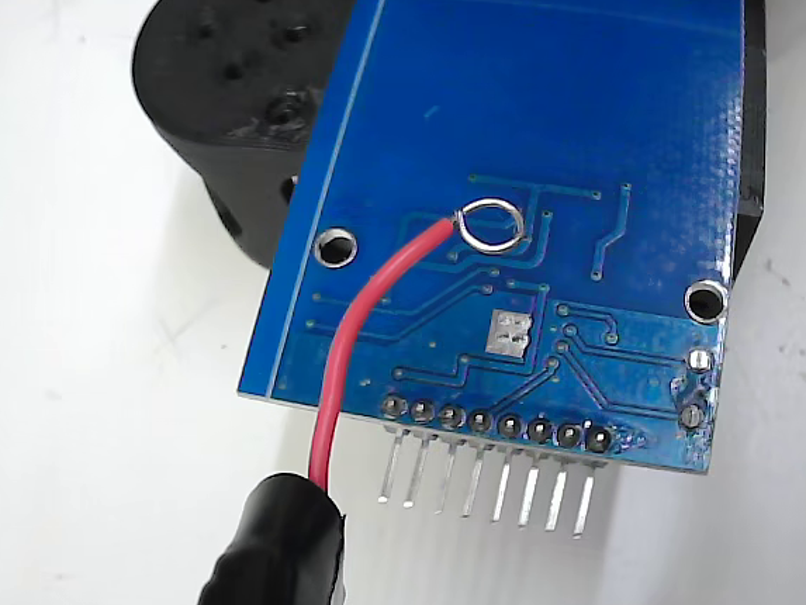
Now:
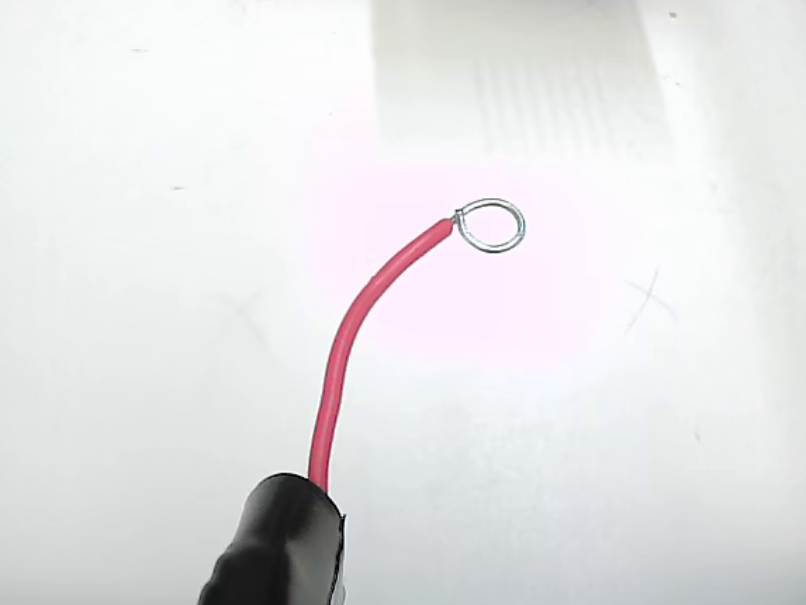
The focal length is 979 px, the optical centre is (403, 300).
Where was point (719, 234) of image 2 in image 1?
out of view
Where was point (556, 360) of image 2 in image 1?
out of view
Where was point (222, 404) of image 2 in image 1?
out of view
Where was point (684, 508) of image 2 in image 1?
out of view
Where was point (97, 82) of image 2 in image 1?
[18, 425]
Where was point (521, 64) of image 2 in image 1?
[439, 509]
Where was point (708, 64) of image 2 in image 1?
[688, 526]
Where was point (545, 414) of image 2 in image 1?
out of view
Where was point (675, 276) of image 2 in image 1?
out of view
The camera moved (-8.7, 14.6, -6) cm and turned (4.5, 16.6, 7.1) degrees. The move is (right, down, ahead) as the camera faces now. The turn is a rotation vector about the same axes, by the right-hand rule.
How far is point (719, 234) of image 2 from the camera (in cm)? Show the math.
Match in image 1: out of view, so can't triangulate
Depth by eye: about 26.0 cm
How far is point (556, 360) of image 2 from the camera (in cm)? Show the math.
Match in image 1: out of view, so can't triangulate
Depth by eye: about 24.2 cm
